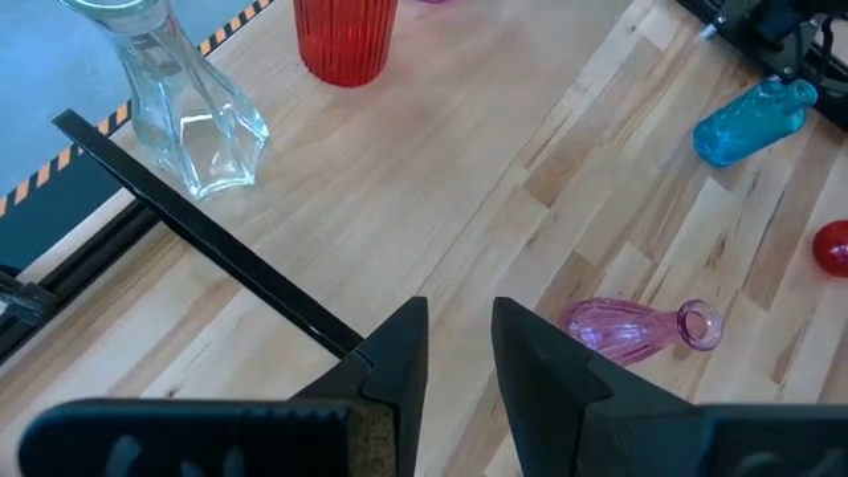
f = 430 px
What's the left-right and up-down distance between where the gripper is pointing and the pink vase at (619, 326)?
(a) right 15 cm / down 13 cm (b) left 15 cm / down 13 cm (c) right 15 cm / up 13 cm (d) left 15 cm / up 13 cm
Answer: a
The ribbed red vase at (342, 25): offset from the fingertips, in the hand frame?
(a) right 6 cm / down 9 cm / forward 17 cm (b) left 6 cm / down 9 cm / forward 17 cm (c) left 6 cm / up 9 cm / forward 17 cm (d) right 6 cm / up 9 cm / forward 17 cm
Answer: c
Need the left-right offset of the black metal bar at (195, 227) wrt the fingertips.
(a) left 13 cm (b) right 13 cm
Answer: a
How far forward until the jaws are level with the pink vase at (619, 326)?
(a) 21 cm (b) 64 cm (c) 31 cm (d) 45 cm
Answer: a
